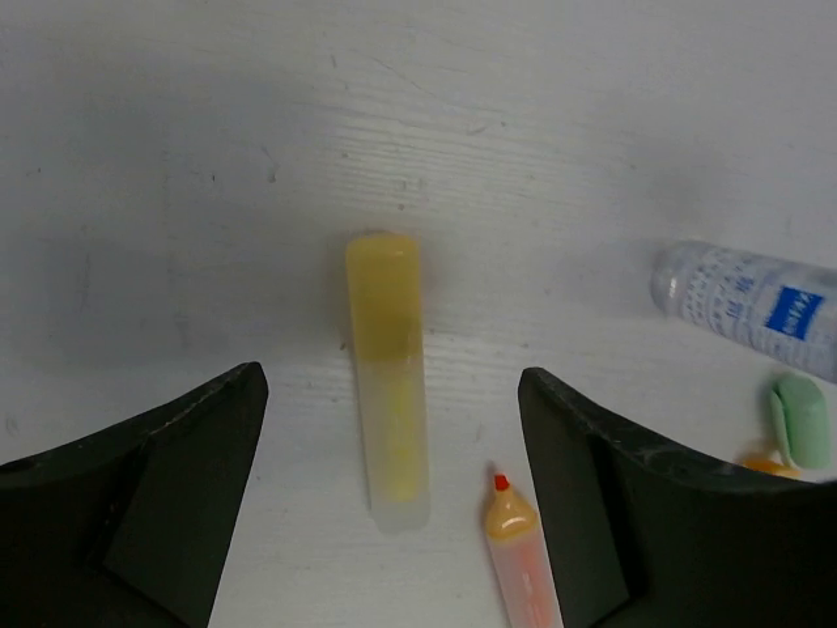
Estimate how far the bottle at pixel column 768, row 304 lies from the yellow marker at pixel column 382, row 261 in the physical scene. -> 12.2 cm
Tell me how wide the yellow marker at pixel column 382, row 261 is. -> 2.3 cm
